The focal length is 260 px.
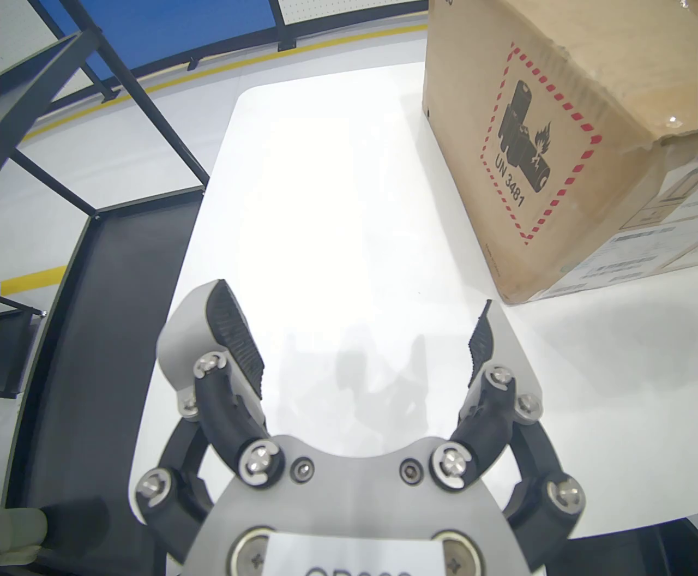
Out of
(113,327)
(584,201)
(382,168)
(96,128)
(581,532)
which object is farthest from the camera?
(96,128)

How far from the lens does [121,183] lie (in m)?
1.274

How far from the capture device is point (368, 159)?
32.4 cm

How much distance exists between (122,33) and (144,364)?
2.381m

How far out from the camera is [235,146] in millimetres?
370

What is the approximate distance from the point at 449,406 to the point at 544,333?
10.3 centimetres

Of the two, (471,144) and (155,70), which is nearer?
(471,144)

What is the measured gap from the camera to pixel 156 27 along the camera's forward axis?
1.523 metres

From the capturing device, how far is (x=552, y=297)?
0.734 ft

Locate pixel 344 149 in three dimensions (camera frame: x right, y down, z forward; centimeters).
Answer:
(-1.4, -18.3, 33.8)

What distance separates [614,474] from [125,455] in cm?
61.9

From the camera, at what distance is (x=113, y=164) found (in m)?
1.358

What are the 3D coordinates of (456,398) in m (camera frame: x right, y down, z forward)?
(0.079, 0.085, 0.199)

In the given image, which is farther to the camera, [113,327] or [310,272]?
[113,327]

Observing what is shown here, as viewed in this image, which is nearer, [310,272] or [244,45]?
[310,272]

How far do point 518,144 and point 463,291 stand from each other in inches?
4.83

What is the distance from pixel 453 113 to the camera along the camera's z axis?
0.847 ft

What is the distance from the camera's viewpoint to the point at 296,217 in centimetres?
30.1

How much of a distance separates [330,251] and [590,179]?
210 millimetres

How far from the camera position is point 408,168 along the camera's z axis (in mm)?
310

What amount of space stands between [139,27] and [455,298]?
2.599m

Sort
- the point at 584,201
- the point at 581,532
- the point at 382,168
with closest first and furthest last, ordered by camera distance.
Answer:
the point at 584,201, the point at 581,532, the point at 382,168

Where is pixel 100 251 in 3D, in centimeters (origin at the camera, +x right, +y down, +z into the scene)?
(-61.6, -8.9, 59.5)
